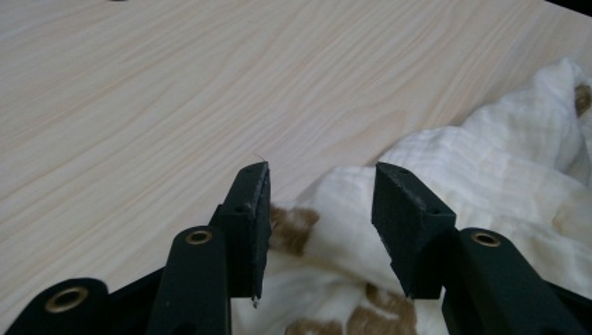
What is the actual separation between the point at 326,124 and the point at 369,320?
0.389 ft

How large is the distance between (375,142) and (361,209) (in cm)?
7.6

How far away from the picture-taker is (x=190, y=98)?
21.1 cm

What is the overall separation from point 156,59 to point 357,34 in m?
0.16

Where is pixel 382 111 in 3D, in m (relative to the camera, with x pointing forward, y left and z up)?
(0.207, -0.059, 0.038)

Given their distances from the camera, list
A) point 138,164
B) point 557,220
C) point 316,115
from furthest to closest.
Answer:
point 316,115, point 138,164, point 557,220

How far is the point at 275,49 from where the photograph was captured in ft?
0.79

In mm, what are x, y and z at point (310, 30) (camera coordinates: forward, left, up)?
(256, -12, 116)

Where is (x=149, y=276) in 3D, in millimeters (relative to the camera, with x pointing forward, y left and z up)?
(68, 33, -25)

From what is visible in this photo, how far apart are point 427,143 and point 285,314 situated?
11.6cm

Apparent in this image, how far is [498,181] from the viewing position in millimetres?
151

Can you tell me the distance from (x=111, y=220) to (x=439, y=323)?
0.17 metres

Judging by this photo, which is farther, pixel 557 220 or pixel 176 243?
pixel 557 220

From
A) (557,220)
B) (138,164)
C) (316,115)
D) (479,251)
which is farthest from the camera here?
(316,115)

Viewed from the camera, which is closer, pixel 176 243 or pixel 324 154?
pixel 176 243

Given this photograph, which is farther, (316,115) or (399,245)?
(316,115)

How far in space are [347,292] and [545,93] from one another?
152 mm

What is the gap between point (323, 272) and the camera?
0.14 metres

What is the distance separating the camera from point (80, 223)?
161 millimetres

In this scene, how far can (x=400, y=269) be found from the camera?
8.1 centimetres

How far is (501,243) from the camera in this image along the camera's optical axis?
0.07m

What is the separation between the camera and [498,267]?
59 millimetres

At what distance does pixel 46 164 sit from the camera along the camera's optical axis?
0.18 metres
